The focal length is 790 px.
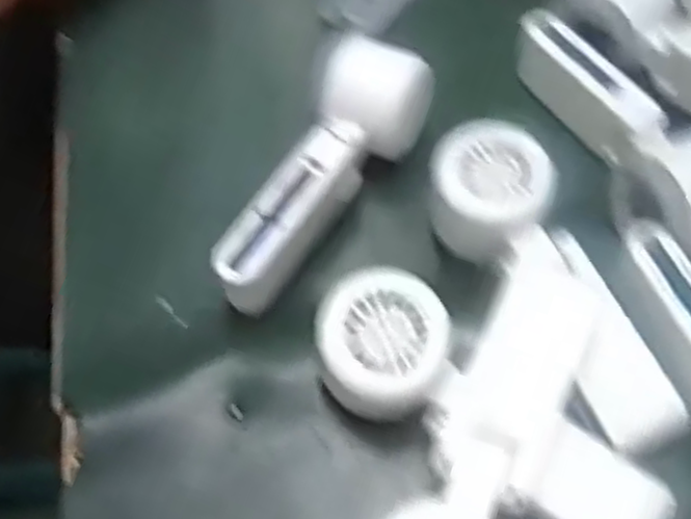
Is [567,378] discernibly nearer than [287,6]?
Yes

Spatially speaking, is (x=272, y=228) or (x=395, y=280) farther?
(x=272, y=228)

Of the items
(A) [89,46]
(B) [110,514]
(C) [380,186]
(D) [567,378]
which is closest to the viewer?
(D) [567,378]

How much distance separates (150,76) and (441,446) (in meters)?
0.297

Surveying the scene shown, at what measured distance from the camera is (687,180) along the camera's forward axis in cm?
38.7

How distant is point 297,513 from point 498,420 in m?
0.110

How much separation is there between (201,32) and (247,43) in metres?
0.032

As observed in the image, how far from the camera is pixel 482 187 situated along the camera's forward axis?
15.20 inches

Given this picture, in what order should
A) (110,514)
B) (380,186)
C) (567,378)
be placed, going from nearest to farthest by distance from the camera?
(567,378) < (110,514) < (380,186)

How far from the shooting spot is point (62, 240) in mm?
445

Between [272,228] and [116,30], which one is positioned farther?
[116,30]

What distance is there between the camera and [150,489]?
1.216 feet

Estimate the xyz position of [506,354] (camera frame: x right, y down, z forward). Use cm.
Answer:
(6.7, 3.9, 33.0)

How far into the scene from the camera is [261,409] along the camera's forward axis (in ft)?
1.261

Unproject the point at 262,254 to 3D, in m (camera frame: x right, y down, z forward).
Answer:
(-0.040, -0.003, 0.386)

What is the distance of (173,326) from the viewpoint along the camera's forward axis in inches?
16.03

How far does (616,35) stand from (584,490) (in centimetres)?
25.1

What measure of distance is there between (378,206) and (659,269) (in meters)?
0.154

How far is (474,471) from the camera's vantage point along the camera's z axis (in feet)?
1.028

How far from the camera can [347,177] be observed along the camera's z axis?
0.427 metres

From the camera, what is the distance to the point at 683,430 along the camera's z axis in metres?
0.357

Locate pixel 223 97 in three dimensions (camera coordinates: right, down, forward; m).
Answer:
(-0.075, -0.099, 0.483)
